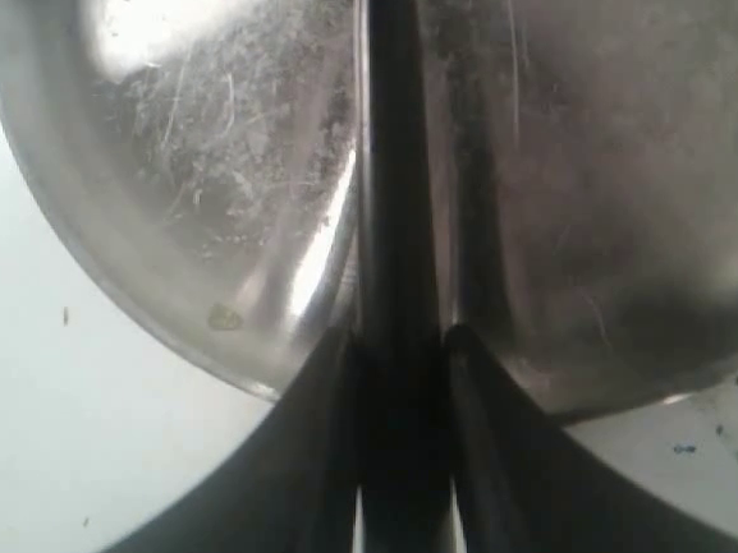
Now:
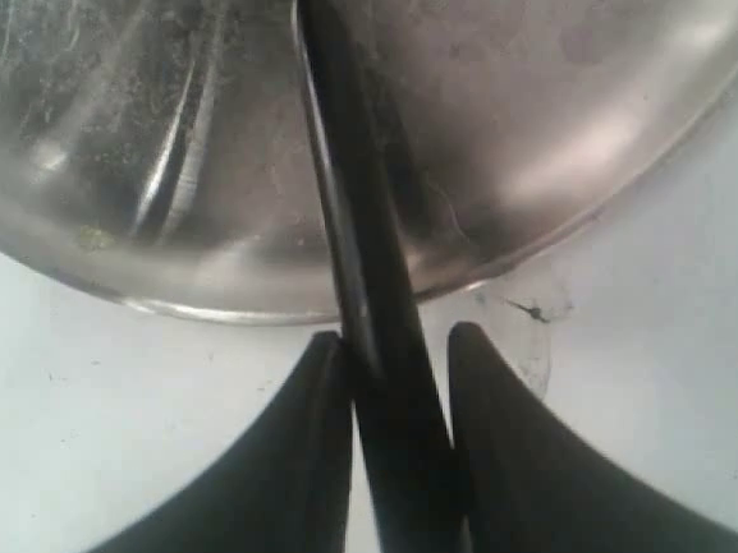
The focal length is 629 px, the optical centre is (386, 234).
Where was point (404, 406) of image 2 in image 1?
moved
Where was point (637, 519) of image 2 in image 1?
on the gripper
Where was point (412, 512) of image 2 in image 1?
moved
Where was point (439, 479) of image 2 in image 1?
moved
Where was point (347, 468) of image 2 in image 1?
on the gripper
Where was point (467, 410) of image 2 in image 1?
on the gripper
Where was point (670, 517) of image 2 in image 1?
on the gripper
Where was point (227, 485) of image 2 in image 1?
on the gripper
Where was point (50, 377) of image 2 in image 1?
hidden
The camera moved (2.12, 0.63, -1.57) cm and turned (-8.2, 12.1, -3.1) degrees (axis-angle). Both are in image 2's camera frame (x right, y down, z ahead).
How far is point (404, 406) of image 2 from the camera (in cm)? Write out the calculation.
Same point in image 1: it moved, so can't triangulate
Estimated depth ≈ 10.7 cm
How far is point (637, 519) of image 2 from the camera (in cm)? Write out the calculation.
Same point in image 1: it moves with the camera, so can't triangulate
Estimated depth ≈ 6.2 cm
